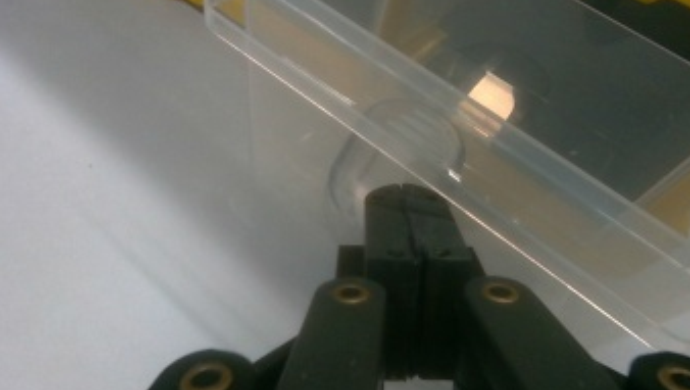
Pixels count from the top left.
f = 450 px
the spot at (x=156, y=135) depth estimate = 19.4 centimeters
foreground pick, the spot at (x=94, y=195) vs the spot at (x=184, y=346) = The spot at (x=184, y=346)
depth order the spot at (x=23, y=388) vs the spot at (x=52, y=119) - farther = The spot at (x=52, y=119)
